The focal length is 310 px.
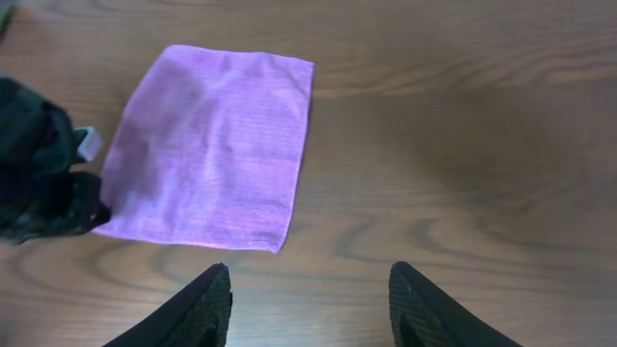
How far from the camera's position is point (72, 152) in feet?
1.041

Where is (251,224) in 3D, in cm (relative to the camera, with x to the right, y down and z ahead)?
(-7.0, 6.7, 40.3)

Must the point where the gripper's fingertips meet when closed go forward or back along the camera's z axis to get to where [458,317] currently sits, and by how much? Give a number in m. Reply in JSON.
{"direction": "back", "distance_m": 0.033}

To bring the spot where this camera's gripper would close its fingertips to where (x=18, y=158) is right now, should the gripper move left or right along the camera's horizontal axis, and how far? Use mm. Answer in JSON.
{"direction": "left", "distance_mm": 253}

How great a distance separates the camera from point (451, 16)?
0.476 metres

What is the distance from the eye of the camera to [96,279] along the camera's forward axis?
0.402 meters

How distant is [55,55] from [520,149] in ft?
2.438

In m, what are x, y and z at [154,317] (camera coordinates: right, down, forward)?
(-0.030, 0.029, 0.062)

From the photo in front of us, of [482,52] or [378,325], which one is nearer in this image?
[378,325]

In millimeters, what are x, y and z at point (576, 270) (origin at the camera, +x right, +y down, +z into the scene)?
(304, 111, 349)

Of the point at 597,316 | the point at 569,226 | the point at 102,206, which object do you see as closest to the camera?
the point at 597,316

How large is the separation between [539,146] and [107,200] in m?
0.582

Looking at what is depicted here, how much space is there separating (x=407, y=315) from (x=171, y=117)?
0.465 metres

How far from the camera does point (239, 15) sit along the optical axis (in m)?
0.521

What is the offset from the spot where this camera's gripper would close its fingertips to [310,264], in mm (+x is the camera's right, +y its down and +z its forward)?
(7, 78, 286)

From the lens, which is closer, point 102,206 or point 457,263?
point 457,263

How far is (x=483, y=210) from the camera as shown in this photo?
1.247 feet

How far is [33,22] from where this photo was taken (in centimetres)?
56.8

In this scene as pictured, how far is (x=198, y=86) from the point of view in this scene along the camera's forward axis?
0.480 m

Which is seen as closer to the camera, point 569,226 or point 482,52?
point 569,226

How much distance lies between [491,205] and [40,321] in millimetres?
582

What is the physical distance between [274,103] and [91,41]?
0.360 metres

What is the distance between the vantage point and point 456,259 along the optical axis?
365 millimetres

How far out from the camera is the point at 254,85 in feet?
1.540

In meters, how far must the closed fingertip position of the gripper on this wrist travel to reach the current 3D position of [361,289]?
0.297

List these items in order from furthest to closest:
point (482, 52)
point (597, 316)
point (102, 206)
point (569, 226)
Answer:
1. point (482, 52)
2. point (102, 206)
3. point (569, 226)
4. point (597, 316)

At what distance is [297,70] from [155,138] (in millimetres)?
232
